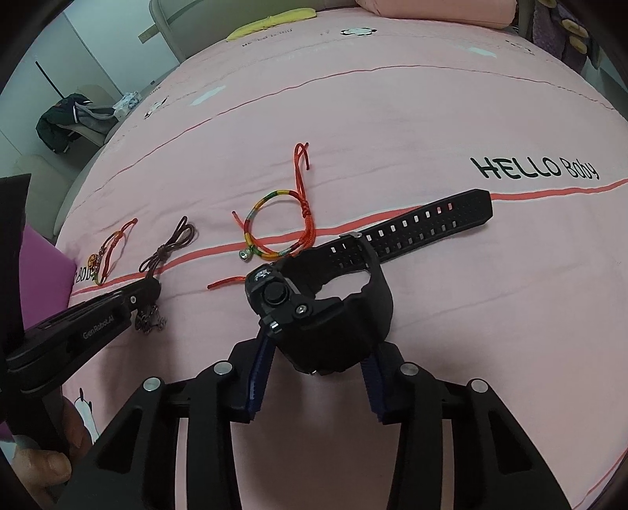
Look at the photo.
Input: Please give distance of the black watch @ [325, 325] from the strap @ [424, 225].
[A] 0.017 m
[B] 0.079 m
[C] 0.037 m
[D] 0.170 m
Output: B
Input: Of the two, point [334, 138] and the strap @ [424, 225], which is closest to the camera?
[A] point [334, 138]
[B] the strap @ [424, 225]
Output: B
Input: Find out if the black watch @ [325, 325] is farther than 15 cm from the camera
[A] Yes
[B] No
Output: B
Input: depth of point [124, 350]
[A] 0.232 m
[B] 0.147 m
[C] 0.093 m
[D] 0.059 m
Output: B
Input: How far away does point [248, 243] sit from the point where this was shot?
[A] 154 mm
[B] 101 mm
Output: A
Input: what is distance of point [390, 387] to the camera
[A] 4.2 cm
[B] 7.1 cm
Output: B
